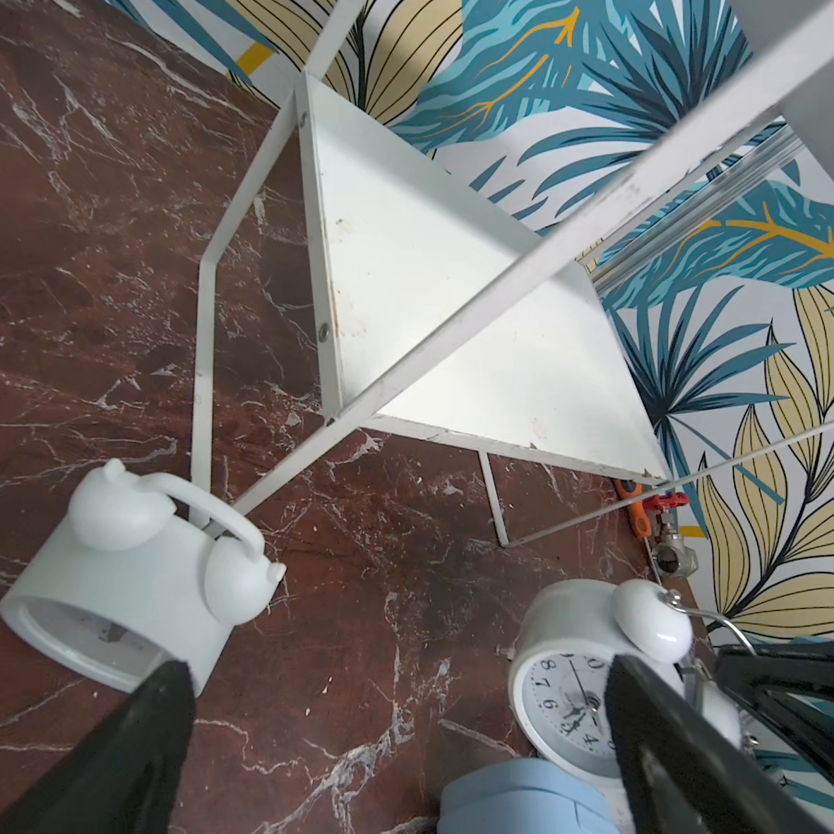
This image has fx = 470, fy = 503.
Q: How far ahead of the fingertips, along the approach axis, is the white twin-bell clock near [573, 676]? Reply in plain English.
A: Depth-wise, along the approach, the white twin-bell clock near [573, 676] lies in front of the fingers by 3.8 inches.
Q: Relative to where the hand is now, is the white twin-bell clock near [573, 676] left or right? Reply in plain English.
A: The lateral correction needed for the white twin-bell clock near [573, 676] is to the right.
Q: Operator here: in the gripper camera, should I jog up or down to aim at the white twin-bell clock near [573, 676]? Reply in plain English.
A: In the camera picture, the jaws need to travel toward the white twin-bell clock near [573, 676] by going down.
